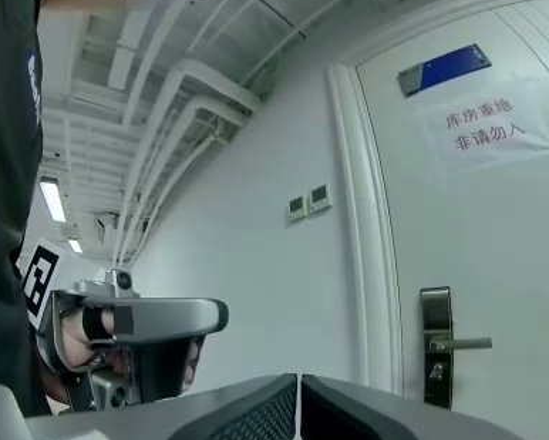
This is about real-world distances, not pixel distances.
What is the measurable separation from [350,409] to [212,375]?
1403mm

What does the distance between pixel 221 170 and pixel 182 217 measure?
0.736 metres

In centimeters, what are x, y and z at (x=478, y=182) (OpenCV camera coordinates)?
(47.3, -11.7, 38.8)

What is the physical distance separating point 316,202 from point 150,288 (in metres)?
2.982

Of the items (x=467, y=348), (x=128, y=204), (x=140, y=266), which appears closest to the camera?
(x=467, y=348)

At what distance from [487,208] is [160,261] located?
9.402 ft

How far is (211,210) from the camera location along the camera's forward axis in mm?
1485

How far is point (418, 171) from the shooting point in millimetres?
513

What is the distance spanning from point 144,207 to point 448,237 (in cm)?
273.5

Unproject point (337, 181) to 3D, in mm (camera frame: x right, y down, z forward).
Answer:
(208, -134, 713)

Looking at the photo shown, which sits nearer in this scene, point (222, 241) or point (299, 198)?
point (299, 198)

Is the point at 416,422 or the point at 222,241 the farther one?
the point at 222,241

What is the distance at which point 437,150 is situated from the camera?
0.484m

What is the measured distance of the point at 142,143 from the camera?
1.446m

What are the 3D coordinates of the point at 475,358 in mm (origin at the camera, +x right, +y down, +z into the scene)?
(444, 285, 284)

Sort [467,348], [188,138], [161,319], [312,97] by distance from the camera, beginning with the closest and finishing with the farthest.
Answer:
[161,319] < [467,348] < [312,97] < [188,138]

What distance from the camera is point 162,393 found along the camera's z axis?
151 mm

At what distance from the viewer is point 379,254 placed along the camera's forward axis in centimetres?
53.2

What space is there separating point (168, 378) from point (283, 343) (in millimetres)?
669

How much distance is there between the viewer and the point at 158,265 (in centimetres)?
250.9

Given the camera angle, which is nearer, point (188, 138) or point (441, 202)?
point (441, 202)

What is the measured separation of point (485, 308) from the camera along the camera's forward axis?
0.306 metres

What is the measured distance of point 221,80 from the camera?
1.115 metres
